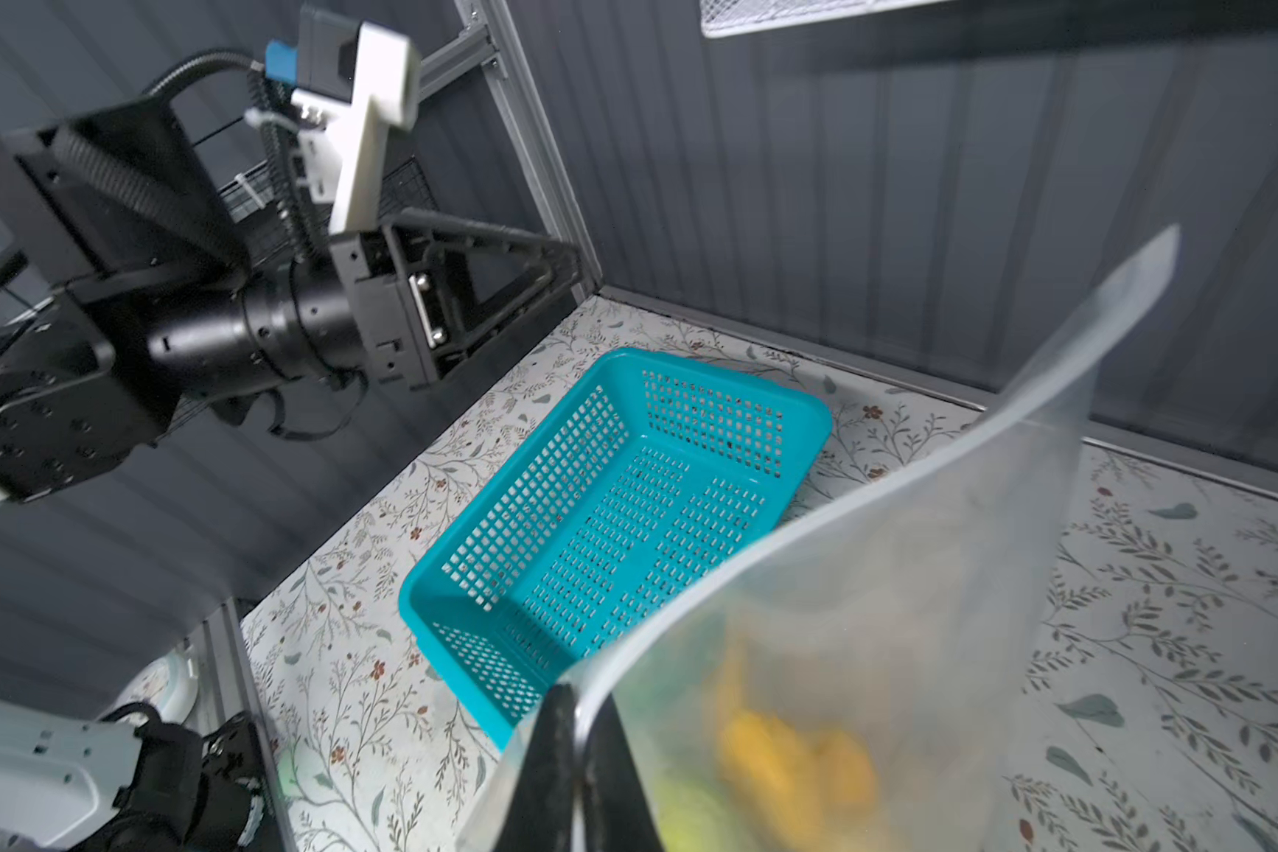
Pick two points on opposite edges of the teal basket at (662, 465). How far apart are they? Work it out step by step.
Real size ≈ 37.0 cm
Edges: (425, 655), (764, 380)
Size in the image = √((764 − 425)² + (655 − 380)²) = 437 px
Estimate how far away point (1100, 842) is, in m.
0.287
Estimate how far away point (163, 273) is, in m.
0.214
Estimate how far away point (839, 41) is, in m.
0.406
